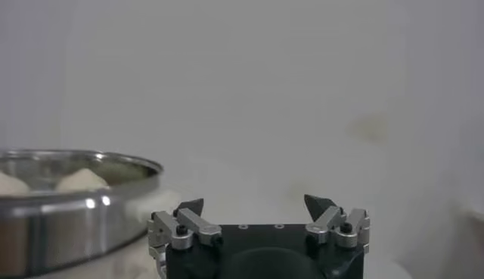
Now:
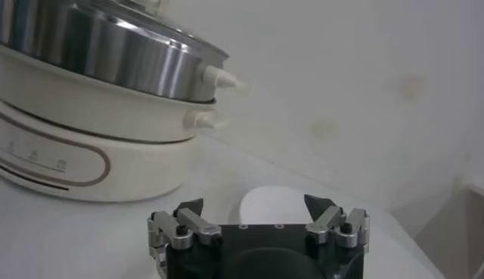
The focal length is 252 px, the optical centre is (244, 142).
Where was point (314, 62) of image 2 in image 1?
[273, 128]
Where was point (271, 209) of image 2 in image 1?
out of view
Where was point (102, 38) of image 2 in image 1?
out of view
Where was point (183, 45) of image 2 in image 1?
[87, 201]
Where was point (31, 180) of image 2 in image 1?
out of view
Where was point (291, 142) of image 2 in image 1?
[274, 213]
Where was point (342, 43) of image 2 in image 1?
[293, 103]
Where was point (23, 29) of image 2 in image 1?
out of view
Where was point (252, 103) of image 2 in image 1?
[223, 183]
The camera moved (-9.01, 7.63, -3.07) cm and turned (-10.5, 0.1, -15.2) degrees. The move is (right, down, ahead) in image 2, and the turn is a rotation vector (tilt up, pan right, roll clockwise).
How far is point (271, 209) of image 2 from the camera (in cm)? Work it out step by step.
In image 1: out of view, so can't triangulate
Estimated depth ≈ 42.8 cm
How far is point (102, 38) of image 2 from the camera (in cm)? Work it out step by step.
In image 1: out of view, so can't triangulate
Estimated depth ≈ 23.3 cm
